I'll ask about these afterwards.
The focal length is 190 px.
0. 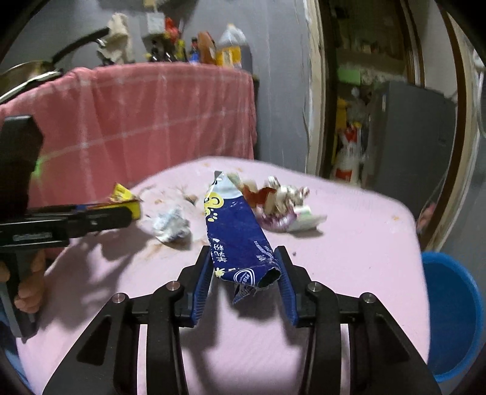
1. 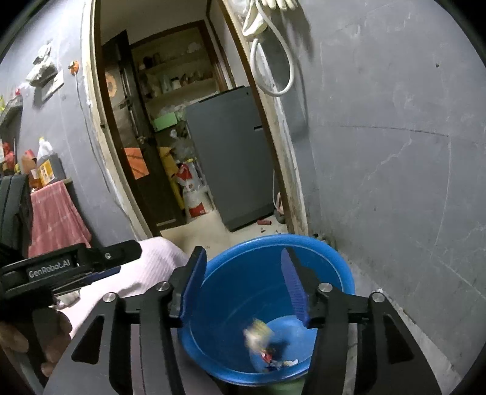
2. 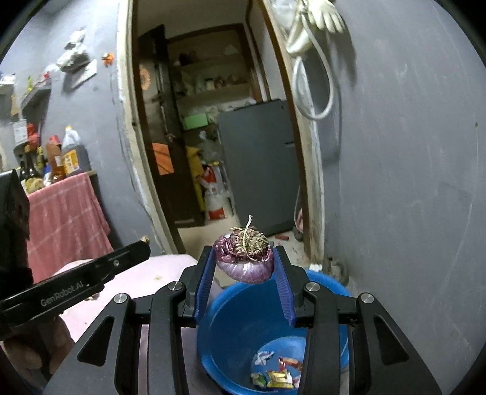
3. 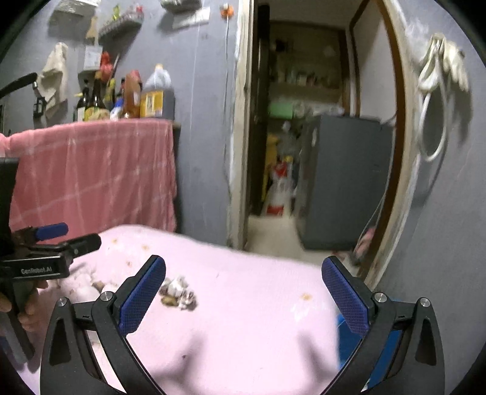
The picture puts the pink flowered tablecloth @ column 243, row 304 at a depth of 8.2 inches.
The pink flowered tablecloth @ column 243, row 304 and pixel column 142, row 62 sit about 37.8 inches from each other.
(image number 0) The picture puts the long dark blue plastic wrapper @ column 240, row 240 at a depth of 4.8 inches.
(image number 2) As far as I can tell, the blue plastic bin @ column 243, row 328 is 14.5 inches from the camera.
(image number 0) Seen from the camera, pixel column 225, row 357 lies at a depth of 3.3 inches.
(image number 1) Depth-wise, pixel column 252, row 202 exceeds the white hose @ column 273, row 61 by 24.1 inches.
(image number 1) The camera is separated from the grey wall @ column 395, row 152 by 13.3 inches.
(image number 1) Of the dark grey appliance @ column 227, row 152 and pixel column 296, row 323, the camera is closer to pixel column 296, row 323.
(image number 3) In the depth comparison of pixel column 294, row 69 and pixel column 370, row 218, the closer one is pixel column 370, row 218.
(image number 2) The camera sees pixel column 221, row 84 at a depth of 66.3 inches.
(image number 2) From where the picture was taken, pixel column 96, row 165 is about 25.3 inches away.
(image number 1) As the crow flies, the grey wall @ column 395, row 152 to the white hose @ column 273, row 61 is 22.6 inches.
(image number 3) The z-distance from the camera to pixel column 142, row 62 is 22.8 inches.
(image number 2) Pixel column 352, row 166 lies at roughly 24.5 inches from the camera.
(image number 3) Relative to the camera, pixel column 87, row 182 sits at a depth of 11.9 inches.
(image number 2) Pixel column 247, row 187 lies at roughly 43.9 inches from the camera.
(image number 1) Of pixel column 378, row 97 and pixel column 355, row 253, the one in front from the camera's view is pixel column 378, row 97.
